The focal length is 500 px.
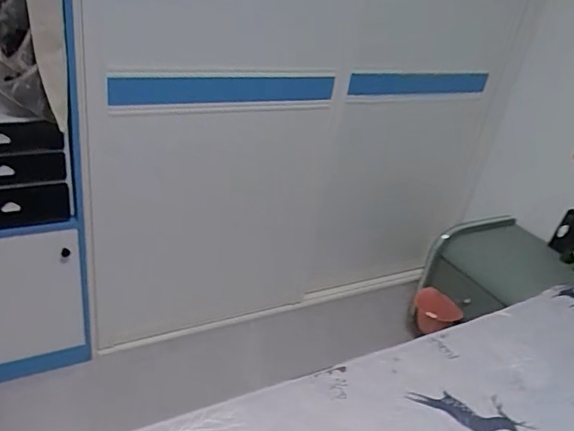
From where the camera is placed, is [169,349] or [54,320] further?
[169,349]

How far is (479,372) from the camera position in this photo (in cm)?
115.9

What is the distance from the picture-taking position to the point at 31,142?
4.637 ft

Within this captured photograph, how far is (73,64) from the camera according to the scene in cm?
136.4

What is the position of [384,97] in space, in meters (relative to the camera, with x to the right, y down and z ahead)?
(0.355, -0.433, 1.848)

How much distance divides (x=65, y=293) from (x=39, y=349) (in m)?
0.228

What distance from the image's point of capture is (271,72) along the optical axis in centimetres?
153.0

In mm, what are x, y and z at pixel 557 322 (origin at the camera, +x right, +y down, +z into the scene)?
(712, 283, 1368)

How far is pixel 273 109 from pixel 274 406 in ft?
3.302

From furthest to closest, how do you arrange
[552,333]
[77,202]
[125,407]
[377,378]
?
[125,407]
[77,202]
[552,333]
[377,378]

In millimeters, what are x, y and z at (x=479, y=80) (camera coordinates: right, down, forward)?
(676, -474, 1800)

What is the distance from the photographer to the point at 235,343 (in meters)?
1.911

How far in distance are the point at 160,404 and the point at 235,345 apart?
34.7cm

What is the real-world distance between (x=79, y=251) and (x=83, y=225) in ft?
0.306

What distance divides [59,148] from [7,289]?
525 millimetres

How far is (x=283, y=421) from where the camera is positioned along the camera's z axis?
0.981 meters

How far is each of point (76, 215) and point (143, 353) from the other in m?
0.605

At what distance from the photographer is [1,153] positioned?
1.407 m

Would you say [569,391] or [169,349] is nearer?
[569,391]

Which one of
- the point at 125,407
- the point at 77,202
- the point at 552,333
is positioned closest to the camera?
the point at 552,333

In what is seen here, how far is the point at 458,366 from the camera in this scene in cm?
117.4

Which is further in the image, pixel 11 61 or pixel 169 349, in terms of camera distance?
pixel 169 349

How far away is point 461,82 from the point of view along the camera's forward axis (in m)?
1.842
